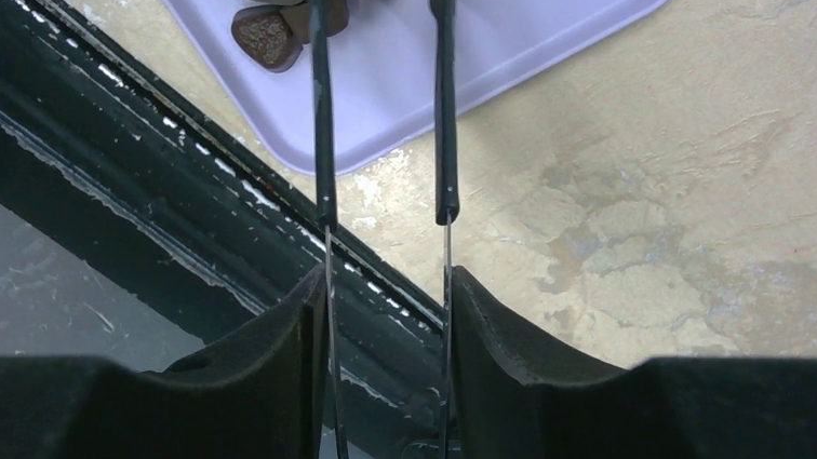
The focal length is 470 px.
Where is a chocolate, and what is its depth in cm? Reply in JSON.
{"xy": [264, 36], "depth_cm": 21.1}
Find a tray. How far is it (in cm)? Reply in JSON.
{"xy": [540, 8], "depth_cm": 21.4}
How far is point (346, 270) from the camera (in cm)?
28.4
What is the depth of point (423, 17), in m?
0.22
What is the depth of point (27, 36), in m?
0.23
